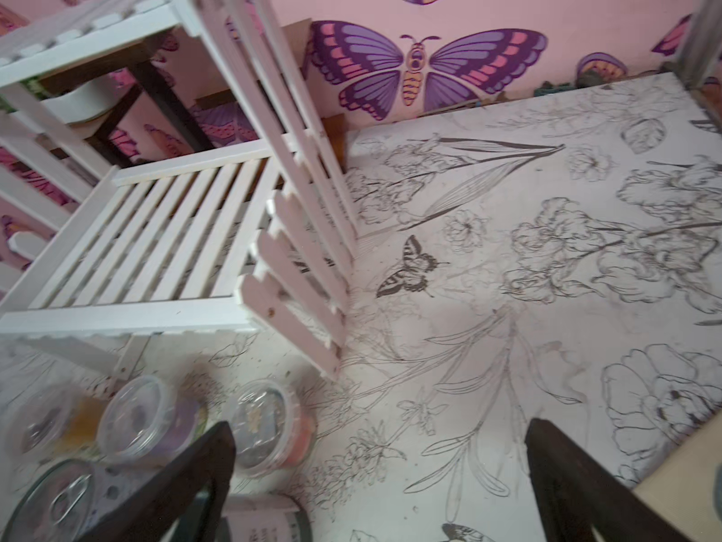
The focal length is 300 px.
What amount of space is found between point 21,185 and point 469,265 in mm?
470

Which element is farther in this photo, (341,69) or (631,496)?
(341,69)

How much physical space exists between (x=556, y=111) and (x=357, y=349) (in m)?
0.427

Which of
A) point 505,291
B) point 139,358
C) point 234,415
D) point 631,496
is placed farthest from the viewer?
point 139,358

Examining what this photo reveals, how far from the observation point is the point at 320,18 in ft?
1.555

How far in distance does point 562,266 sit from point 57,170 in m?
0.553

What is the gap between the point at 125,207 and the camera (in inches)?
14.75

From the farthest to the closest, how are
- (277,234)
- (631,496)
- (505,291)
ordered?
(505,291) → (277,234) → (631,496)

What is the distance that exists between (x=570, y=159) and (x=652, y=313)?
0.205m

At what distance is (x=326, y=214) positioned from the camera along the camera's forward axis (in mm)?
347

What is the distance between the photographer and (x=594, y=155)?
367 millimetres

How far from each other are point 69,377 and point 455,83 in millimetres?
711

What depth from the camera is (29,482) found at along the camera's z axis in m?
0.379

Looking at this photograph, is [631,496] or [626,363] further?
[626,363]

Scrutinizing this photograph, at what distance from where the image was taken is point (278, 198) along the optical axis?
23.6 cm

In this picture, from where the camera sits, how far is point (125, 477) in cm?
26.5

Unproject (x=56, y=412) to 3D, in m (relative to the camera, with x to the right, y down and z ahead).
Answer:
(-0.313, 0.137, 0.340)

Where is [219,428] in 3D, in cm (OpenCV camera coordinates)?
(-4.1, 4.3, 9.3)

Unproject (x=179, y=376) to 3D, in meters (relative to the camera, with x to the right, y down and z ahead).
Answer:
(-0.220, 0.120, 0.391)

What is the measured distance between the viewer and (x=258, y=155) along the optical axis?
346 millimetres

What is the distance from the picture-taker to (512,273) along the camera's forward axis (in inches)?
12.65

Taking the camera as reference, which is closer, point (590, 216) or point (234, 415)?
point (234, 415)

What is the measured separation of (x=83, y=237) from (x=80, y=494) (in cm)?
24.4
